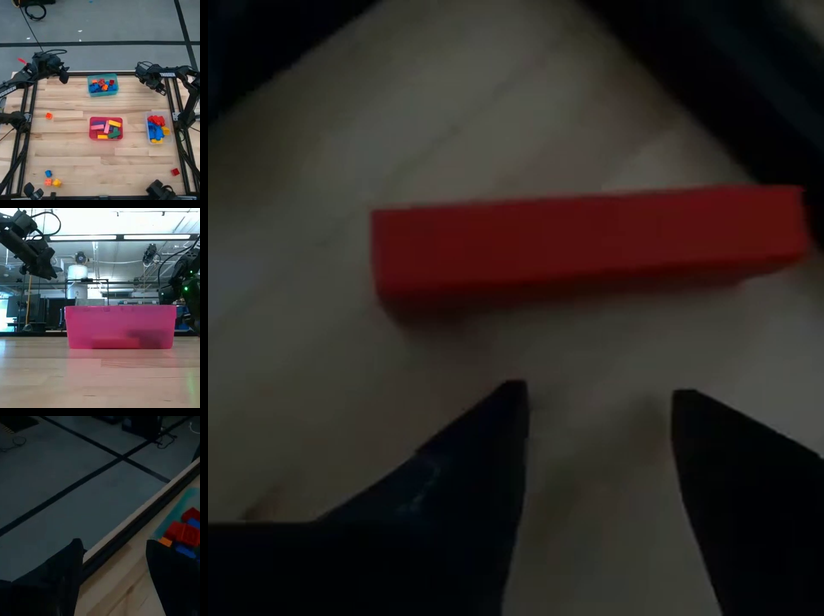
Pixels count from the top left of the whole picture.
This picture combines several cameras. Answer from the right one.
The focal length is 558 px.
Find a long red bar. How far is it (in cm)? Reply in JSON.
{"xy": [590, 245], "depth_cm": 10.0}
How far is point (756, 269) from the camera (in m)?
0.109
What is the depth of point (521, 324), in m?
0.113
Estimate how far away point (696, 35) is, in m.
0.117
